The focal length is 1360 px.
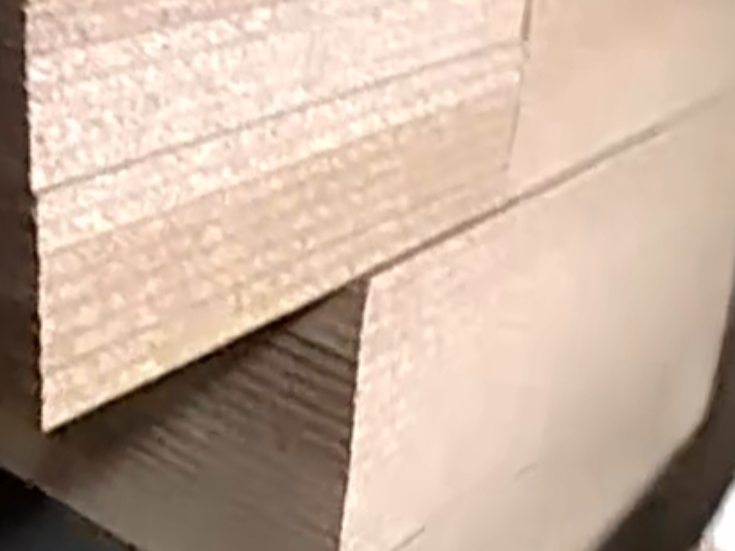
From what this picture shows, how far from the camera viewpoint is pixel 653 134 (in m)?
1.075

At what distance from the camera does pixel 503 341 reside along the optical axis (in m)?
0.983

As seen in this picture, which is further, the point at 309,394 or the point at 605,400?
the point at 605,400

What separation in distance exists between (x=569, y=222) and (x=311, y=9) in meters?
0.358

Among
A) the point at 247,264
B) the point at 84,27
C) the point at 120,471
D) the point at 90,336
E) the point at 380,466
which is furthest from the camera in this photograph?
the point at 120,471

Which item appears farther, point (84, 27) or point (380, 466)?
point (380, 466)

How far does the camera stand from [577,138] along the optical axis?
1072 mm

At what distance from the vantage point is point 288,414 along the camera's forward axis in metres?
0.926

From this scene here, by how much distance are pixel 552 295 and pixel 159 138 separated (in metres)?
0.438

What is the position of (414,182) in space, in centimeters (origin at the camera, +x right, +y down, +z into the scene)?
(2.9, -5.7, 83.0)

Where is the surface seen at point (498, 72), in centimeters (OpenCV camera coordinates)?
(8.2, -12.8, 84.6)

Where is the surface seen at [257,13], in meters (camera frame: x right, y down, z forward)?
(-0.054, -0.131, 0.681)

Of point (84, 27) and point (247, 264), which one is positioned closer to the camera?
point (84, 27)

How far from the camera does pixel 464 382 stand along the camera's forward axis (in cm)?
97.1

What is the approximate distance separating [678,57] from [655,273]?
208 mm

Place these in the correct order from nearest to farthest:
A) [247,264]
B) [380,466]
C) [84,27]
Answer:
[84,27], [247,264], [380,466]

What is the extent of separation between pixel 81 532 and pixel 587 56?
0.528 m

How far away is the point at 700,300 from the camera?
4.077 feet

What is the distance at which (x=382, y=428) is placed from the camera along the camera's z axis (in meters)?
0.917

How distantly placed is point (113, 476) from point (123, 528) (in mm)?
41

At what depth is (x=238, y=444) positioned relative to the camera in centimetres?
96.4

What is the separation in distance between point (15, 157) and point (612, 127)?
566mm

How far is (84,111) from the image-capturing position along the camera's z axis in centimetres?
61.5
